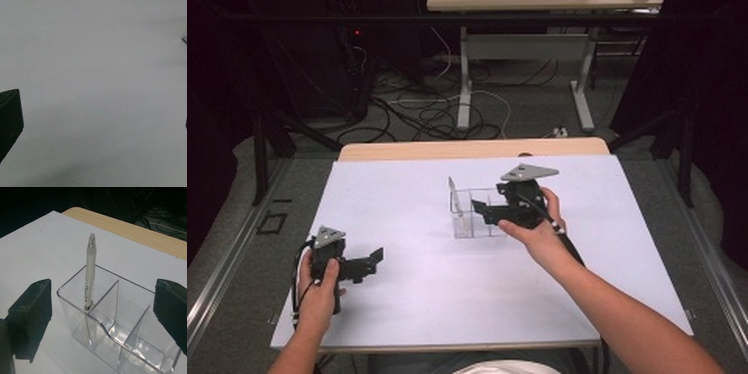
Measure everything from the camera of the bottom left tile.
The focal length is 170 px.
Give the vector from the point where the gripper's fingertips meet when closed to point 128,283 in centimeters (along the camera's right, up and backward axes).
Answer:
(3.4, 0.5, -7.7)

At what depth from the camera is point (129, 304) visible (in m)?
0.215

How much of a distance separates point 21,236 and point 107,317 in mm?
346

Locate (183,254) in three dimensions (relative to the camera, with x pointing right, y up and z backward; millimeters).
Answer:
(208, 60, -398)

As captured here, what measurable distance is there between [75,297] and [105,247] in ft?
0.728

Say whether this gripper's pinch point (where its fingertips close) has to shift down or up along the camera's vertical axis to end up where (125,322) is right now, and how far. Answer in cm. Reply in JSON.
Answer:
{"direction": "down", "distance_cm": 5.2}

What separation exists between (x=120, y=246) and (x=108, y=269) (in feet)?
0.261

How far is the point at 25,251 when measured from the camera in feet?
1.309

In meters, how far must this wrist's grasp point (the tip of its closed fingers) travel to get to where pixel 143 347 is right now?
0.165

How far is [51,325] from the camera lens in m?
0.267

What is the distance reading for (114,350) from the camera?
175mm

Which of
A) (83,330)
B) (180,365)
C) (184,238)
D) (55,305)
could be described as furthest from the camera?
(184,238)

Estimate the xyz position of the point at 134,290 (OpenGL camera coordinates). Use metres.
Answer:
(0.046, -0.011, -0.192)

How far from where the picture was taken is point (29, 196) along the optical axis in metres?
0.543

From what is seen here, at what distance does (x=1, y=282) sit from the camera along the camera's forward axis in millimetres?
335

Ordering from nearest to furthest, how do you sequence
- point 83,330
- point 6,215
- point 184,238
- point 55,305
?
1. point 83,330
2. point 55,305
3. point 6,215
4. point 184,238

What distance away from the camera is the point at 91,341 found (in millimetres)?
207

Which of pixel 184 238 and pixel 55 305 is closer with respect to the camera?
pixel 55 305

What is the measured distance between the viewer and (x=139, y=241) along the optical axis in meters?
0.441

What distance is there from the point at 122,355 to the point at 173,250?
1.061ft

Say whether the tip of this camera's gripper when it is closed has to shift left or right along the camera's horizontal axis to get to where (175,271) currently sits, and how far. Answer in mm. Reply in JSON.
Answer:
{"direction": "right", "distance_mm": 153}

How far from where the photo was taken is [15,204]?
50.6 centimetres

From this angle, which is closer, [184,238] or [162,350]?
[162,350]

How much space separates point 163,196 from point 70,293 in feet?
6.232

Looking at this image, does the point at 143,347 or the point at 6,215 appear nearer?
the point at 143,347

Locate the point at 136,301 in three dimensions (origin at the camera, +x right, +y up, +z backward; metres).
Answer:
(0.052, -0.026, -0.204)

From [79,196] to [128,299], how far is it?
1394 millimetres
